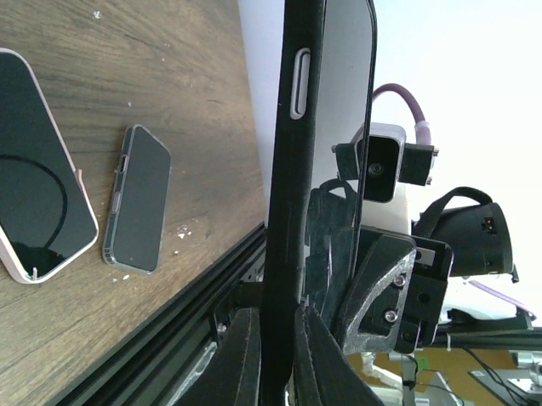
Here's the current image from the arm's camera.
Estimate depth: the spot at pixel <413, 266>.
about 204mm
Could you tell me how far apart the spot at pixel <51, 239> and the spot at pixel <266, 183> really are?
about 588mm
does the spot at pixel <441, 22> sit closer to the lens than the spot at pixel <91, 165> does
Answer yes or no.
no
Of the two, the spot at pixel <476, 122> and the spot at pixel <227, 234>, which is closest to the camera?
the spot at pixel <227, 234>
